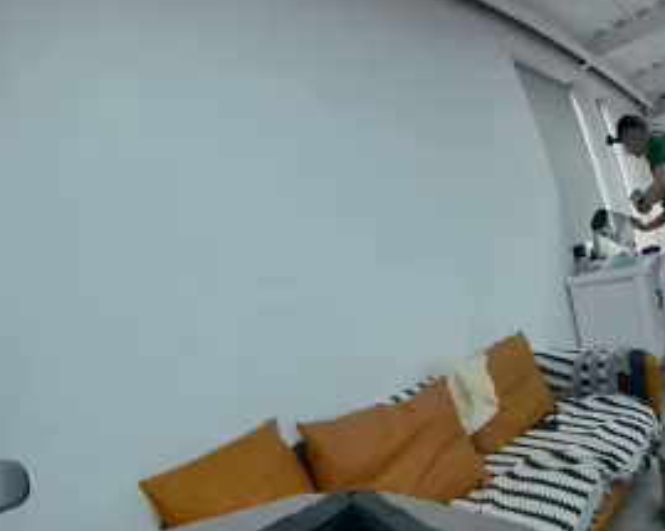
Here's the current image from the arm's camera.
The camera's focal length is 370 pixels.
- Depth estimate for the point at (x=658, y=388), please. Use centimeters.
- Depth: 108.5 centimeters.
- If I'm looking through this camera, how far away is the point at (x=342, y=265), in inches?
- Estimated at 51.2 inches.
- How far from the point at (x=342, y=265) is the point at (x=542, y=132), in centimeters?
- Close to 241.1 centimeters.
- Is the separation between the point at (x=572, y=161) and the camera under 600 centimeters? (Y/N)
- Y
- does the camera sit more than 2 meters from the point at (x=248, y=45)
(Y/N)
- N
